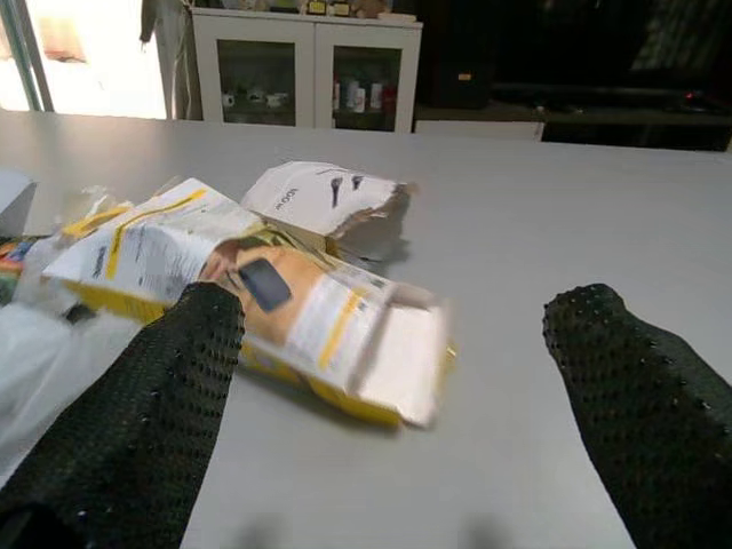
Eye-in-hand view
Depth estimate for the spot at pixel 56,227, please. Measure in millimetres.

Approximately 259 mm

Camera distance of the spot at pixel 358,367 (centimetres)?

Approximately 20.0 cm

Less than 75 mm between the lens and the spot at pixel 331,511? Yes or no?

No

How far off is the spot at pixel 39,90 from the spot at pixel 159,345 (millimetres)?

Approximately 1827 mm

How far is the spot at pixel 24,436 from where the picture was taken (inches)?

Approximately 7.3 in

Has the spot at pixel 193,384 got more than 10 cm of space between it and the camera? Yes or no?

No

